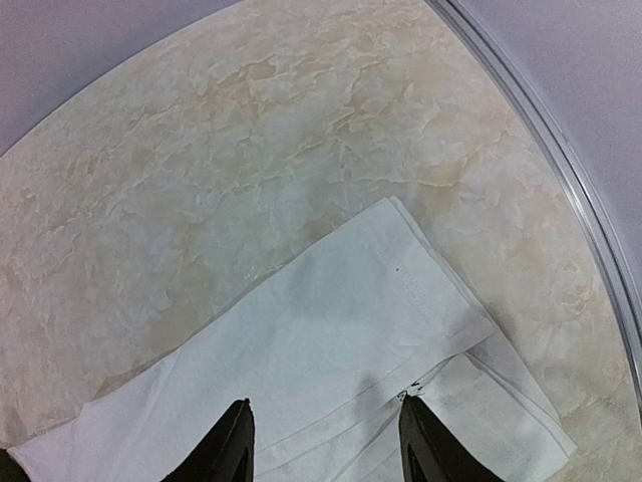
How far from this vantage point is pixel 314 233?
0.784 feet

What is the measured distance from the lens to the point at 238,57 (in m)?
0.298

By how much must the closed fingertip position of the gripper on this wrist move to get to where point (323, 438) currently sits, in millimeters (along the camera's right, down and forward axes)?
(-1, 79, 108)

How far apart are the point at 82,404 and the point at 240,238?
0.217m

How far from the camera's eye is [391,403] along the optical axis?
0.201 m

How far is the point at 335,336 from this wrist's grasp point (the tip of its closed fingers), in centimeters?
12.6

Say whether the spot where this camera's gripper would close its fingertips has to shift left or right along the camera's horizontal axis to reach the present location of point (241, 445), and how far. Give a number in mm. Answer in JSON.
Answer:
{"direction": "left", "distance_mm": 23}

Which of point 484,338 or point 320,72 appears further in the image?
point 320,72

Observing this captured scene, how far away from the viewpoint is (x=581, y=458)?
0.536 feet

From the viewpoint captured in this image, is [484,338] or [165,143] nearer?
[484,338]

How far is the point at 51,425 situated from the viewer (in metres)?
0.230

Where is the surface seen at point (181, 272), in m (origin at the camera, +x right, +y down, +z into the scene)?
(-0.109, 0.025, 0.248)

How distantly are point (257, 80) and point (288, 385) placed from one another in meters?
0.253

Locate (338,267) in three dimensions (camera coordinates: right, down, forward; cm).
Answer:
(1.1, 1.9, 23.0)

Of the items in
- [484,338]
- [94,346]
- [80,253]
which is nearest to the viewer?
[484,338]

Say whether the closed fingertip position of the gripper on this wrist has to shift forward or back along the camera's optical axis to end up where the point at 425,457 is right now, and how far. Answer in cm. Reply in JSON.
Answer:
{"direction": "back", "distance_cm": 2.6}

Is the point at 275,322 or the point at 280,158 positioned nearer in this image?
the point at 275,322

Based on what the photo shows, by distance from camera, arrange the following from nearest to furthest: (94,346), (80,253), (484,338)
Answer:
(484,338), (94,346), (80,253)

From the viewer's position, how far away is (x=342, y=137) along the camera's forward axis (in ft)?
0.837

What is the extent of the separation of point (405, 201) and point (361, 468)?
7.33 inches

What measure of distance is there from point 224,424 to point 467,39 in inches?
14.70

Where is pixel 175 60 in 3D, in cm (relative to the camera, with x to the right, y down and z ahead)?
(-16.1, -19.5, 31.5)

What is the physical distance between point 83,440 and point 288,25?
44.5 cm

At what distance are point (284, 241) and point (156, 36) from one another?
325 millimetres

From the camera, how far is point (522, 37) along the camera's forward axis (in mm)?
268

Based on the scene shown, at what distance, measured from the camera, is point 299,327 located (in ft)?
0.734

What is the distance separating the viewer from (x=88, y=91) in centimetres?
33.3
